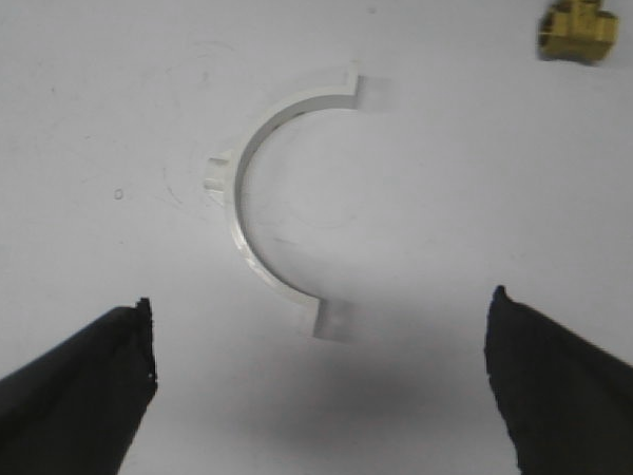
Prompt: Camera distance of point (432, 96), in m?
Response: Approximately 0.301 m.

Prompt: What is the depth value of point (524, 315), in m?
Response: It's 0.102 m away.

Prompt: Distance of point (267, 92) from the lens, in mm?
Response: Close to 303 mm.

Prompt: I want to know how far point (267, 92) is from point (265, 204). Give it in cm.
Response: Best guess: 6.7 cm.

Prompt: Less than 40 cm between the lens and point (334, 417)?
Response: yes

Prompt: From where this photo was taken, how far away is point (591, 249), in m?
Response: About 0.288 m.

